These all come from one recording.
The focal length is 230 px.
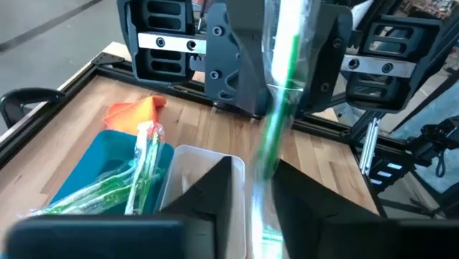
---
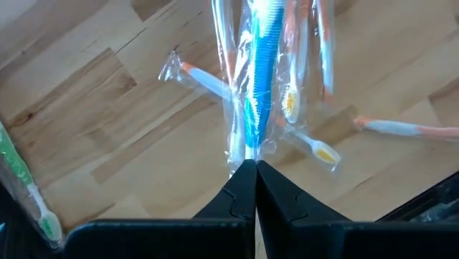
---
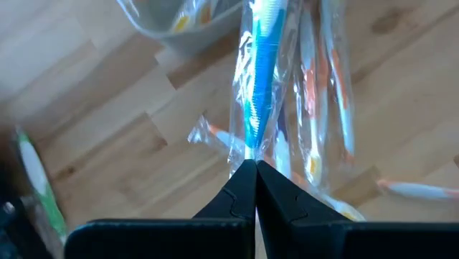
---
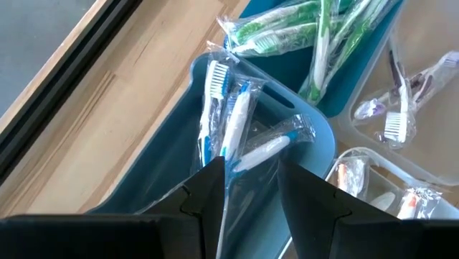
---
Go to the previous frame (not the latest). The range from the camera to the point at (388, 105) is 24.0 centimeters.
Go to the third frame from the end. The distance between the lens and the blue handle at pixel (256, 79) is 9.7 centimeters.
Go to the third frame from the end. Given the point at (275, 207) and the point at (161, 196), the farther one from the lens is the point at (161, 196).
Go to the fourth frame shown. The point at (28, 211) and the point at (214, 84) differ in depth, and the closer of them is the point at (214, 84).
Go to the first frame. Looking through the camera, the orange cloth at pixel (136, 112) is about 44.8 centimeters away.
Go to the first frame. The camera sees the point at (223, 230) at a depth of 8.0 centimeters.
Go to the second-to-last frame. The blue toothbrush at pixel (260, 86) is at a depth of 9.9 centimeters.
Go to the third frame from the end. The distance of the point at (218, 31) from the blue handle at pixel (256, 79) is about 14.0 centimeters.
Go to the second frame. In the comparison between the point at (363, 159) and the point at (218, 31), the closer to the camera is the point at (218, 31).
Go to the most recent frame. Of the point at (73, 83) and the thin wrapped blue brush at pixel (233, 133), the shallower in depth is the thin wrapped blue brush at pixel (233, 133).
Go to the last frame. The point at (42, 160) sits 24.8 centimeters from the camera.
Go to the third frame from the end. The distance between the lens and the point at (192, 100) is 23.2 centimeters.
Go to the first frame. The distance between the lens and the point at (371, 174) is 74.3 centimeters.
